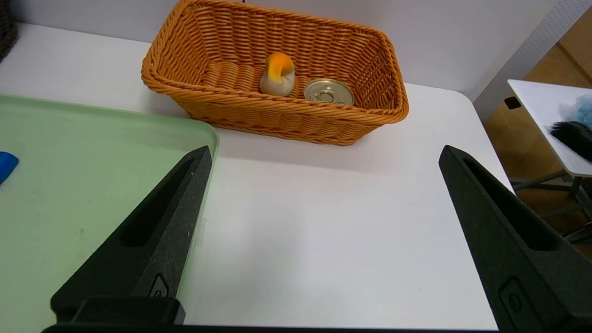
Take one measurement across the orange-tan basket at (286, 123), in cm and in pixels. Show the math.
True span: about 29.6 cm
Opposite edges: (148, 50), (407, 97)
Span in the image = sqrt((407 - 148)^2 + (97 - 50)^2) = 263 px
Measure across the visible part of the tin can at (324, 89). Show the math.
True span: about 6.5 cm
Opposite edges: (304, 87), (352, 93)
Span in the image = sqrt((352 - 304)^2 + (93 - 87)^2) = 48 px
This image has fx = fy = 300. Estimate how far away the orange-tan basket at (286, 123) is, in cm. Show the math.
Distance = focal length * true span / span in the image = 300 * 29.6 / 263 = 33.8 cm
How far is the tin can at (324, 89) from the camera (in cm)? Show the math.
Distance = focal length * true span / span in the image = 300 * 6.5 / 48 = 40.6 cm
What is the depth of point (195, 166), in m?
0.113
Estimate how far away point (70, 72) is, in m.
0.412
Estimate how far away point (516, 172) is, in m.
1.564
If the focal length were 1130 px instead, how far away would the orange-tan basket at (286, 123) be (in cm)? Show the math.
Distance = focal length * true span / span in the image = 1130 * 29.6 / 263 = 127.2 cm
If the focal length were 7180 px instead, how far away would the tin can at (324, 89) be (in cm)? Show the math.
Distance = focal length * true span / span in the image = 7180 * 6.5 / 48 = 972.3 cm
